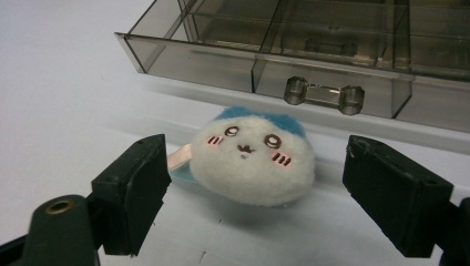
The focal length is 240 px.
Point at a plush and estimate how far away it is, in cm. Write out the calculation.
Pixel: (252, 163)
Edge pixels: (191, 147), (314, 167)
Apparent span = √((314 − 191)² + (167 − 147)²) = 125 px
True span ≈ 6.3 cm
Depth = focal length × true span ÷ apparent span = 240 × 6.3 ÷ 125 = 12.1 cm
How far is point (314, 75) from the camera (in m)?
0.110
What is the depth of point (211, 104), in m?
0.178
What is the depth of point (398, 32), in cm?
13.8
